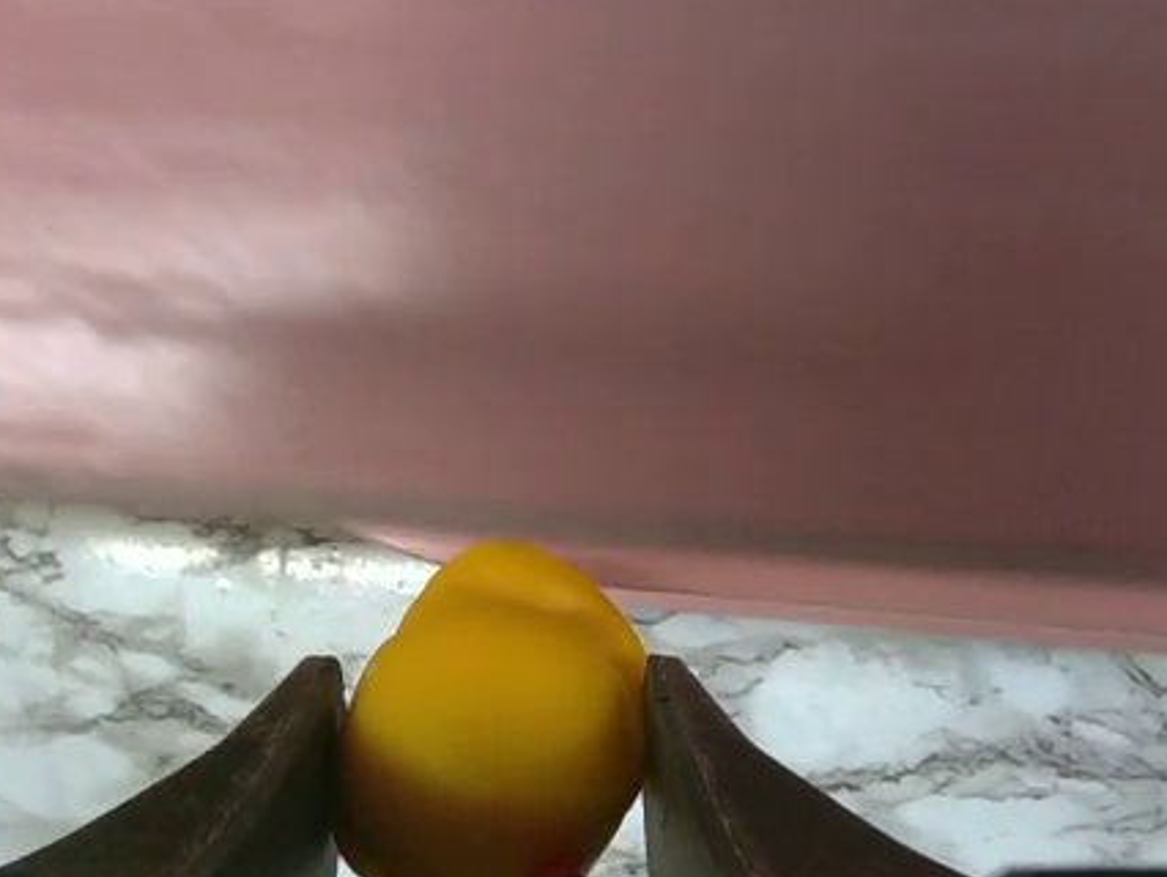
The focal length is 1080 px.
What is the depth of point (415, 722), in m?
0.126
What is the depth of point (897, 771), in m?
0.366
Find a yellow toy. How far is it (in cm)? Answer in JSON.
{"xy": [494, 727], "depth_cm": 12.4}
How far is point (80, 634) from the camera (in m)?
0.399
